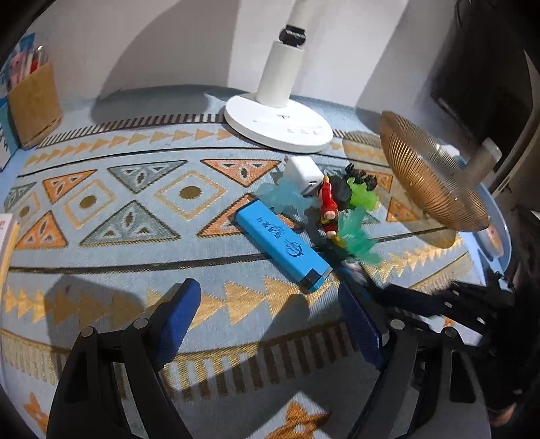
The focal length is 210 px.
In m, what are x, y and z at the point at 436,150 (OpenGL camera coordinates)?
(0.377, 0.168, -0.323)

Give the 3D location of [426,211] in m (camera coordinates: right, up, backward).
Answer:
(0.227, 0.021, -0.232)

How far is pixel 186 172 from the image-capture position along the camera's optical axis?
0.584 ft

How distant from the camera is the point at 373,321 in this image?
0.073 m

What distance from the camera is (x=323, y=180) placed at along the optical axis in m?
0.179

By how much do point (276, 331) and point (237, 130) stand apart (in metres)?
0.213

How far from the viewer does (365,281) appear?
0.154 metres

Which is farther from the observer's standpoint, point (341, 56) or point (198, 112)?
point (341, 56)

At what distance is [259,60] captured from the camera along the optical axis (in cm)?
26.3

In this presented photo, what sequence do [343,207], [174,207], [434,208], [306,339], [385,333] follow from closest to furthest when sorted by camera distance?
[385,333]
[306,339]
[174,207]
[343,207]
[434,208]

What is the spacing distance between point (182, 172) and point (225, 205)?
0.182 feet

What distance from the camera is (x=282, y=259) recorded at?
0.142 metres

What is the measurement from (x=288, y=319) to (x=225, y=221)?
8.6cm

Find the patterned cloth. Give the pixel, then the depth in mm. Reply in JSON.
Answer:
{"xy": [118, 270], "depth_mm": 112}

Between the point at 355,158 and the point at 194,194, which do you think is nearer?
the point at 194,194

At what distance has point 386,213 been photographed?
22.1cm

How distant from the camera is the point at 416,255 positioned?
0.641 ft

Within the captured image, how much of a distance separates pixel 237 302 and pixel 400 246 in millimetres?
181
